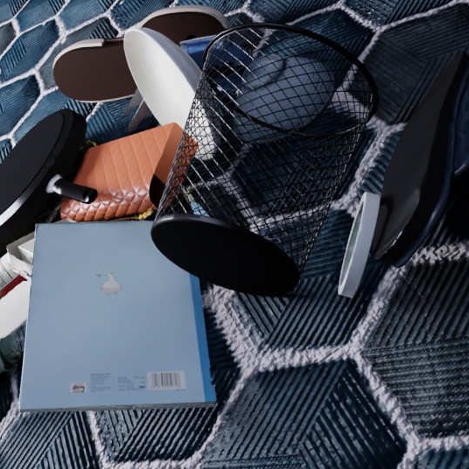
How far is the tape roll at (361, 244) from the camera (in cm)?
70.2
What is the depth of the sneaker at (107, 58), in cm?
117.3
